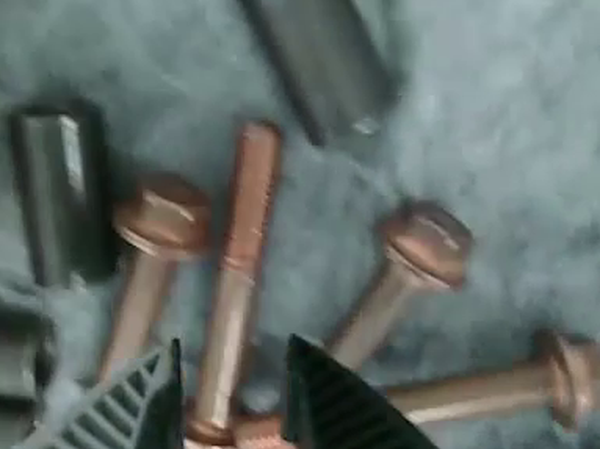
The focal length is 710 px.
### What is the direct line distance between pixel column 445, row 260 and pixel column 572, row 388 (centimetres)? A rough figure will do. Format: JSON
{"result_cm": 4}

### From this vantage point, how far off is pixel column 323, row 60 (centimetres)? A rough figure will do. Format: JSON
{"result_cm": 13}

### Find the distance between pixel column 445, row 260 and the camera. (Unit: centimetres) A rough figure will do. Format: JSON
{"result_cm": 14}

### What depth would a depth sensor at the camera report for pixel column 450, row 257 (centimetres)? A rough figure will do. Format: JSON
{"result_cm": 14}

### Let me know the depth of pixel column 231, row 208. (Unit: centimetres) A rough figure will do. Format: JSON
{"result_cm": 15}

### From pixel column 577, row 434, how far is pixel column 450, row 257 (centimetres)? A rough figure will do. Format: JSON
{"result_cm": 6}

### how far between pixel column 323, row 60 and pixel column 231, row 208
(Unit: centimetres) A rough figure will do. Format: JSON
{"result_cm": 4}

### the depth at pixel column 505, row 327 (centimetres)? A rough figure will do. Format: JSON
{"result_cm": 16}

